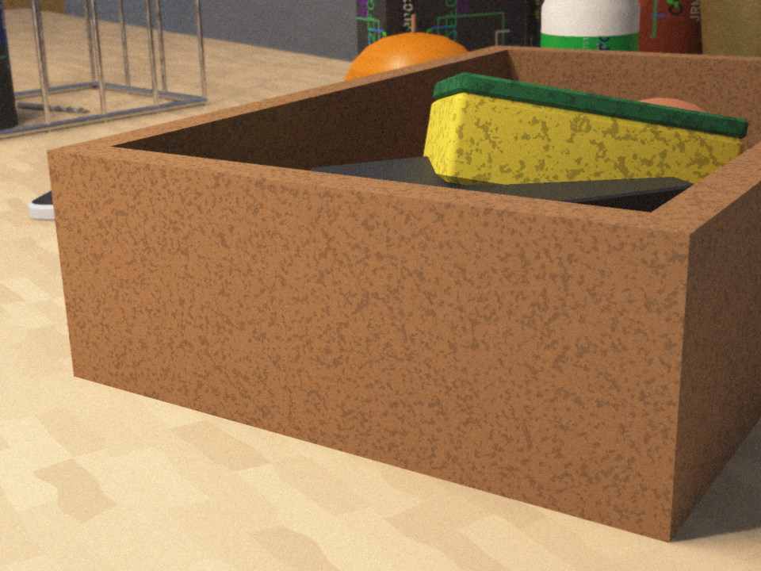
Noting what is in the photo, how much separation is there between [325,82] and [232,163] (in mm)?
692

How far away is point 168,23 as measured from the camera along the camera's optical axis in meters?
4.144

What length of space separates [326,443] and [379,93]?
0.659 feet

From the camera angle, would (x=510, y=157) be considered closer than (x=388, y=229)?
No

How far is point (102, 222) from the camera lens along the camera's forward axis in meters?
0.336

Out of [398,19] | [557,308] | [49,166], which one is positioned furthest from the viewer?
[398,19]

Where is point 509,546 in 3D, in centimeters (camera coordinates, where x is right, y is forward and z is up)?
(3.0, 26.0, -6.1)

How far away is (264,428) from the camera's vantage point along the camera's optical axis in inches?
12.70

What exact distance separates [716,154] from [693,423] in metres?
0.122

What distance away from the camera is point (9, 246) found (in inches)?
20.20

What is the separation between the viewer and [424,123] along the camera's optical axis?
0.502 m

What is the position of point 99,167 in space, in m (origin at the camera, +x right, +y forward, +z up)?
(-0.083, 0.330, 0.035)

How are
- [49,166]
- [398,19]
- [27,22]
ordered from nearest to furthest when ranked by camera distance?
[49,166]
[398,19]
[27,22]

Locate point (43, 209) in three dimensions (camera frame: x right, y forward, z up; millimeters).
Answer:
(-167, 552, 38)

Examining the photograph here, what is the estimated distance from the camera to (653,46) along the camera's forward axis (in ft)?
2.181

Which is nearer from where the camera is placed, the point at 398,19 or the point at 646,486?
the point at 646,486

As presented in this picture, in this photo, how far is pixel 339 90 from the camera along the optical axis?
443mm

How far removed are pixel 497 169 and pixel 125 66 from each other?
66.6 centimetres

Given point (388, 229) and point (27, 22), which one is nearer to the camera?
point (388, 229)

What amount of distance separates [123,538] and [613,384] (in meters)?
0.122

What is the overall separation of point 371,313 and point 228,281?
0.048m

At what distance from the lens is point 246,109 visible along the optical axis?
40.5 cm

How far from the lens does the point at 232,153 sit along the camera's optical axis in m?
0.394
